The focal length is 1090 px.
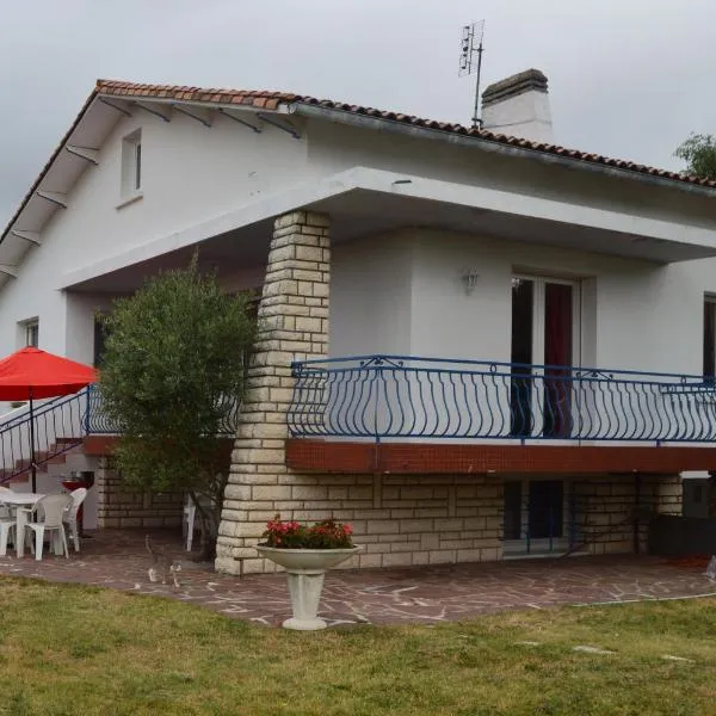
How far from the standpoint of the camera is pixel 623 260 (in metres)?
15.1

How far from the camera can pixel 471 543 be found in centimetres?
1341

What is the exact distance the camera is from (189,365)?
11.6 metres

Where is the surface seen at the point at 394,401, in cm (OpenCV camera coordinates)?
(43, 51, 1274)

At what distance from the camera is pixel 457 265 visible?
1319cm

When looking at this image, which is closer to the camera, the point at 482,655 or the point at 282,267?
the point at 482,655

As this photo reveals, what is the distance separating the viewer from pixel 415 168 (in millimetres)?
12945

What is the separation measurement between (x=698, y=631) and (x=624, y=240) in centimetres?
613

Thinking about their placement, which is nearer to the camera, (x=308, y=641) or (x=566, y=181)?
(x=308, y=641)

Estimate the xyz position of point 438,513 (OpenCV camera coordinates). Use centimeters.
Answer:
(97, 187, 1309)

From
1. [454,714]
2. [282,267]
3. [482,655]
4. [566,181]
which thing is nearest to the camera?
[454,714]

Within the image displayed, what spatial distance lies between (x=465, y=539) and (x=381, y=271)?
11.3 ft

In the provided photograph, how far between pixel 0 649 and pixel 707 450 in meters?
9.09

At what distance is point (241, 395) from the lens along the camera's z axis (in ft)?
39.7

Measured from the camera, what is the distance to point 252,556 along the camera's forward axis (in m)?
11.5

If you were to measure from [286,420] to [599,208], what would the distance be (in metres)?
5.49

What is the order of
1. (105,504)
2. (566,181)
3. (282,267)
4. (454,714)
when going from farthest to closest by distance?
(105,504)
(566,181)
(282,267)
(454,714)

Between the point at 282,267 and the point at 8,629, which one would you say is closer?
the point at 8,629

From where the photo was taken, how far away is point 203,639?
323 inches

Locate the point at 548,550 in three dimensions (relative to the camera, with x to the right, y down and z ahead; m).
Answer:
(2.54, 2.57, 14.54)

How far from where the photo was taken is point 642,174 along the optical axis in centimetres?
1428

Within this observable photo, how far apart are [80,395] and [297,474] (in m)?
6.47

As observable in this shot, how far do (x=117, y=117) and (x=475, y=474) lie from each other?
7996mm
